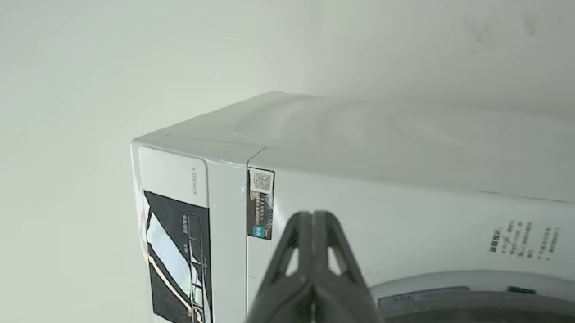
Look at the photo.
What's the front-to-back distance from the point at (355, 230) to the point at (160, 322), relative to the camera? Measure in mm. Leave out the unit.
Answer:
112
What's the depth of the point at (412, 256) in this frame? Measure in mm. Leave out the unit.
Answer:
334
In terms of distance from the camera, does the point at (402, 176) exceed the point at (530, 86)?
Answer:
No
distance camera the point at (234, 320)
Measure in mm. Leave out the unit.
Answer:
404
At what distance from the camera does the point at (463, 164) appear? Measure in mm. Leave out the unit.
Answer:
383
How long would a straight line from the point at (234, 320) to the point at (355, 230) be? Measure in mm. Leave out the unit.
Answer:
165
